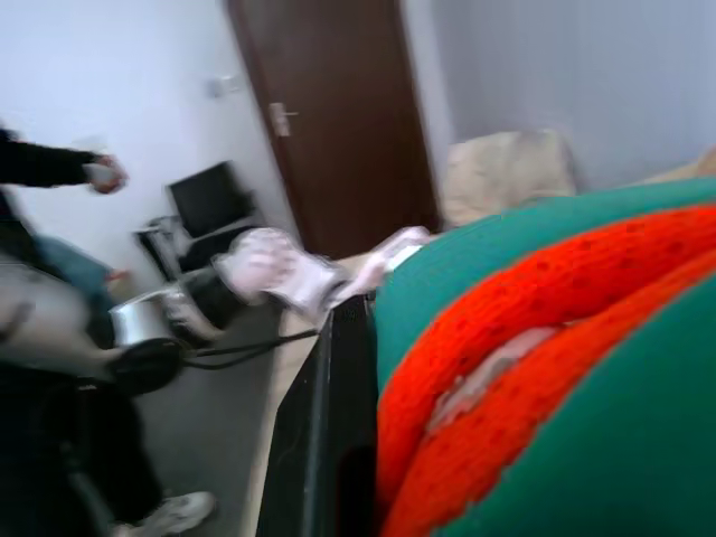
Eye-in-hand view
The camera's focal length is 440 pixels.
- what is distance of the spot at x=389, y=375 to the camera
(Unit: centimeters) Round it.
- 6 centimeters from the camera.
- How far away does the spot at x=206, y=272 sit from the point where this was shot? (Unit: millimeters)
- Roughly 425 millimeters.
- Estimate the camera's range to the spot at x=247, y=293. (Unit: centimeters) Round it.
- It's roughly 42 centimeters from the lens.
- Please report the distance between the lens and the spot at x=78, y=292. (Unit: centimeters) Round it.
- Somewhere near 35 centimeters.
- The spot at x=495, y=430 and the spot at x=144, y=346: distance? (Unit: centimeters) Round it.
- approx 36 centimeters
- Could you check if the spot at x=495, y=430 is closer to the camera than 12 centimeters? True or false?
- True.
